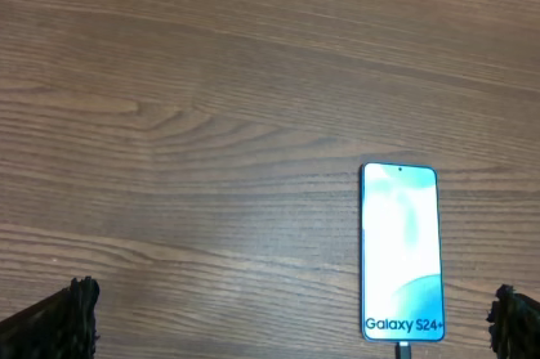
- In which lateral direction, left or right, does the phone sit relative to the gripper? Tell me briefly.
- Confirmed: right.
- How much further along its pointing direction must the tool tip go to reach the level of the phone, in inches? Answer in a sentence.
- I'd say 8.4 inches.
